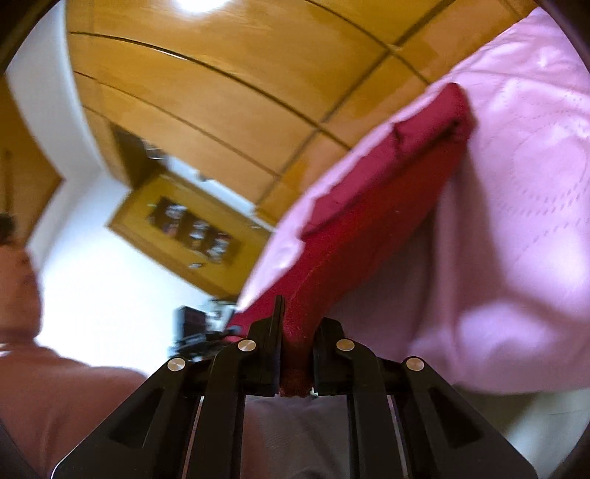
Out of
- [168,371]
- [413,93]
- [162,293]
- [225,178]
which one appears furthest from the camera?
[162,293]

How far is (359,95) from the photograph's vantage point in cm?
53.7

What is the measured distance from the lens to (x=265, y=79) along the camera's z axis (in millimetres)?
587

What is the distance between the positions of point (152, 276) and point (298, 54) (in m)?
2.332

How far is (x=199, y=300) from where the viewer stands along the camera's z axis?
2.177 meters

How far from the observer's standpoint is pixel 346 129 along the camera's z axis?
26.16 inches

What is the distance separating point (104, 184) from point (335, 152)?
9.164 ft

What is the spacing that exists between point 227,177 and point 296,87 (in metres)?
0.713

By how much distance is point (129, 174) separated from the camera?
1811 mm

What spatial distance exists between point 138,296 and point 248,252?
1344 millimetres

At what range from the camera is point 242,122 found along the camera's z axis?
2.584ft

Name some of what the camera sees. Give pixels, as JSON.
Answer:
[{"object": "red cloth", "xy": [369, 228]}, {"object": "pink sheet", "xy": [516, 184]}]

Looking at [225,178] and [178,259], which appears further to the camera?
[178,259]

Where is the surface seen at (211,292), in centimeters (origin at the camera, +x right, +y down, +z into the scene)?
(-86.6, 50.6, 220.9)

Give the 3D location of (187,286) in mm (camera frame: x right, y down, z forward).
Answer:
(-1127, 446, 2166)

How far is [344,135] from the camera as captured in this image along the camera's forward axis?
68.8cm

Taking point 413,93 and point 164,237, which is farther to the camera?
point 164,237

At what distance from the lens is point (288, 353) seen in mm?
83
